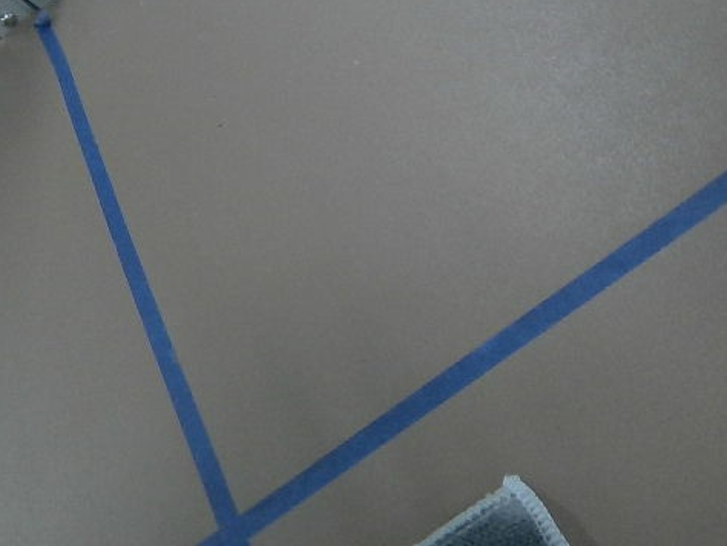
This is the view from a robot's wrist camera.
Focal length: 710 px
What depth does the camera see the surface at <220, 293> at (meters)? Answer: ~0.336 m
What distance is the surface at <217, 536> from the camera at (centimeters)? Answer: ~29.5 cm
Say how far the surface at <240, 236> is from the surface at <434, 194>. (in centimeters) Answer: ~9.9 cm
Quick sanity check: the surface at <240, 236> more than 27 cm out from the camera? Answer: yes
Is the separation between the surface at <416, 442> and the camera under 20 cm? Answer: no
